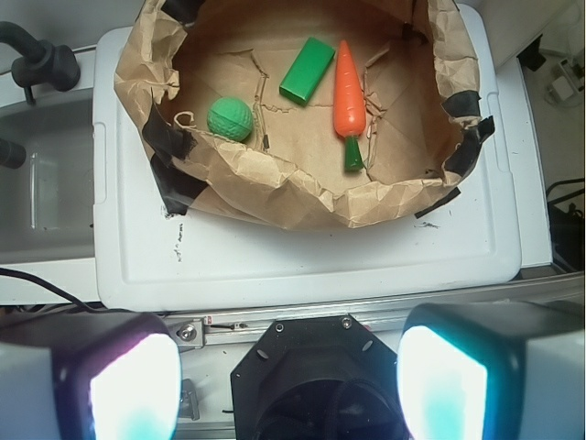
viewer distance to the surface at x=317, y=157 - 0.279m
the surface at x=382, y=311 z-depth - 0.279m
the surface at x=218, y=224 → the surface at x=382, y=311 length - 0.174m
